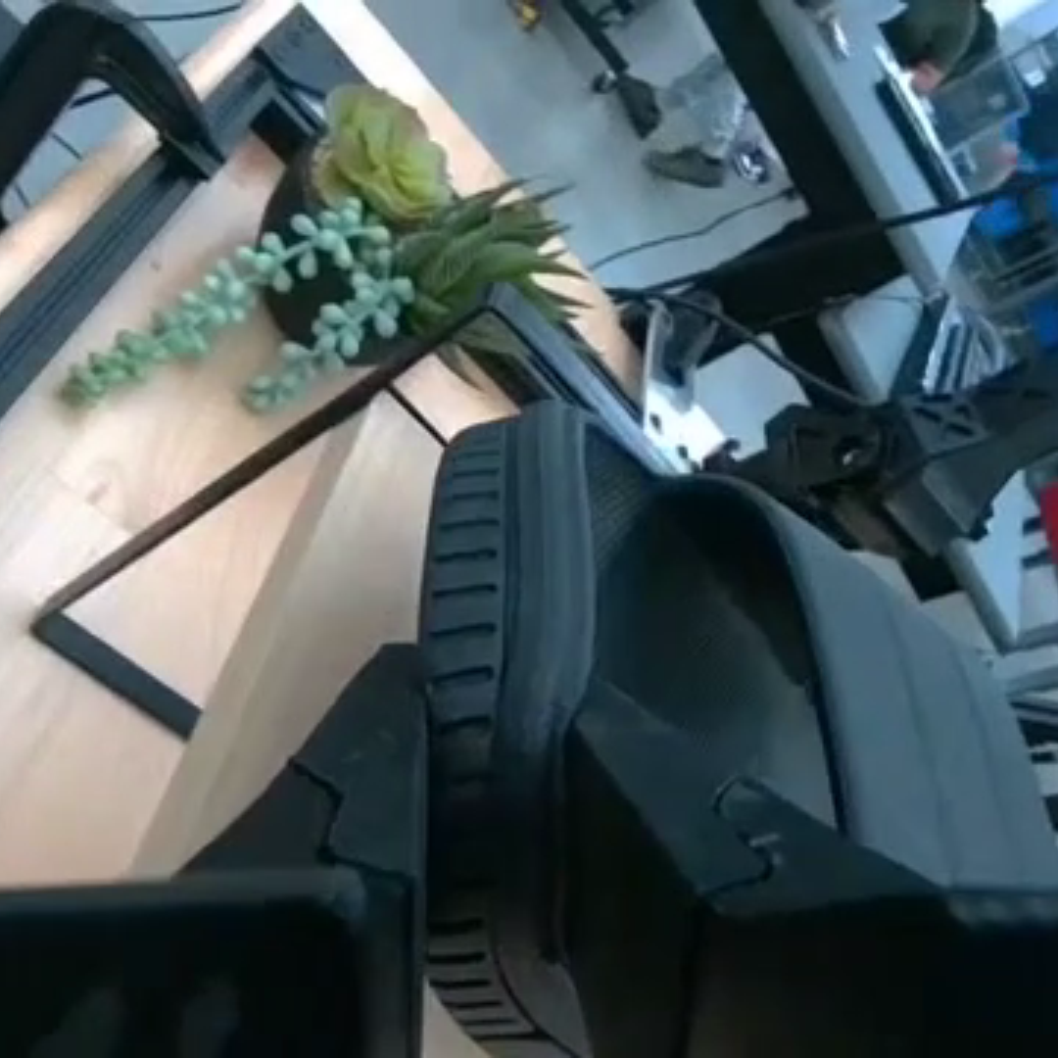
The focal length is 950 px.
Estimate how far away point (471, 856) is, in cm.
8.5
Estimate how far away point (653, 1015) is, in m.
0.07
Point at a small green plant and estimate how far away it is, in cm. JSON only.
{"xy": [377, 166], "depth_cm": 36.8}
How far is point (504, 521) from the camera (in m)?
0.11
